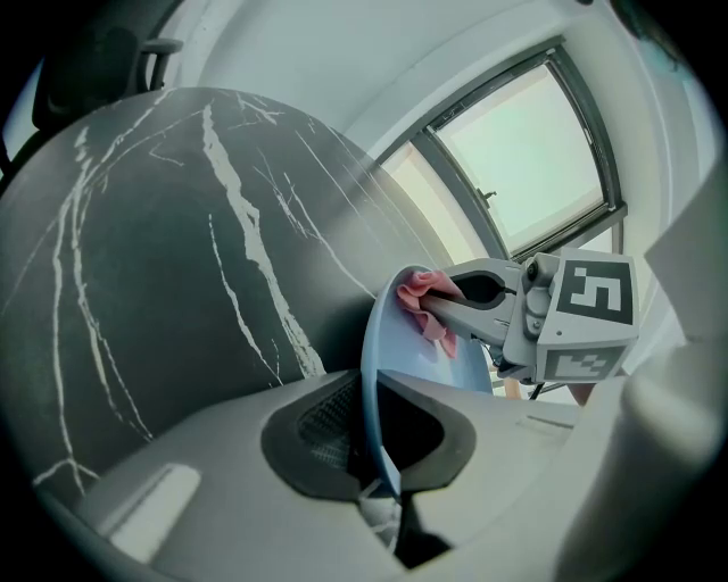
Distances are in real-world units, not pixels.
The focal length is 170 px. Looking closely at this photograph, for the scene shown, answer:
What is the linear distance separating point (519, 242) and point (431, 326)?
108.2 cm

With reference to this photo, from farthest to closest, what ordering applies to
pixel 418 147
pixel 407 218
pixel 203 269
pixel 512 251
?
pixel 512 251, pixel 418 147, pixel 407 218, pixel 203 269

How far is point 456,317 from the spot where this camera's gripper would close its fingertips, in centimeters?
8.8

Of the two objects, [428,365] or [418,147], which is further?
[418,147]

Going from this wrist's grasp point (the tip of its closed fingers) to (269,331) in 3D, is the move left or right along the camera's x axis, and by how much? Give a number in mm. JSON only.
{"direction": "left", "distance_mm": 59}

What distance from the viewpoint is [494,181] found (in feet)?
2.093

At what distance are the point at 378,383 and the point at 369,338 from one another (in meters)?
0.029

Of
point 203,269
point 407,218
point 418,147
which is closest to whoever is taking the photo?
point 203,269

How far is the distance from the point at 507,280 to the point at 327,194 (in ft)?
0.701

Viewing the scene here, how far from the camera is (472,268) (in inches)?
6.52

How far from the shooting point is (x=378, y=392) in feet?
0.306

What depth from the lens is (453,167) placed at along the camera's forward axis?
61.9 cm

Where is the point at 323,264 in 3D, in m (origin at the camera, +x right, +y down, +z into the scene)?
(-0.032, -0.019, 0.134)

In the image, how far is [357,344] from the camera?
124 millimetres

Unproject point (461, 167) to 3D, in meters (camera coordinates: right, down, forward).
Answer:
(0.436, -0.538, 0.611)

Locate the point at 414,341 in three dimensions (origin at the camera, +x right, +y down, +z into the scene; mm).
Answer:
(50, 52, 159)

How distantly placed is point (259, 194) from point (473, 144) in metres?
0.940

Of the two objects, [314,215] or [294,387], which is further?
[314,215]

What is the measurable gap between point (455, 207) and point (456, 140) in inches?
12.73

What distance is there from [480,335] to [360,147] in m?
0.564

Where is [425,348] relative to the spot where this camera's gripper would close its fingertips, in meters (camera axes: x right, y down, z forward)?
(0.057, 0.009, 0.056)

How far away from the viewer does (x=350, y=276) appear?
15.1 cm

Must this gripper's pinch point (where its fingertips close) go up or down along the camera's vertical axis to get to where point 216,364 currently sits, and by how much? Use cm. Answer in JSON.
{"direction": "up", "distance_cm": 1.9}

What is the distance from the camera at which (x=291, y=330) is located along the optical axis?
0.310 feet

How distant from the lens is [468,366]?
8.02 inches

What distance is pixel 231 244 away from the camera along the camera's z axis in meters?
0.088

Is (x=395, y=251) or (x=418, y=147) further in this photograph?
(x=418, y=147)
